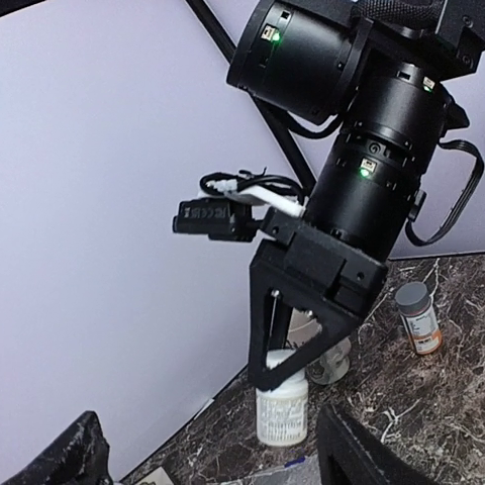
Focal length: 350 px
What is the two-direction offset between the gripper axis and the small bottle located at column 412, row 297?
right 290 millimeters and down 158 millimeters

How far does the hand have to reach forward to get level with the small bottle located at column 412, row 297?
301 millimeters

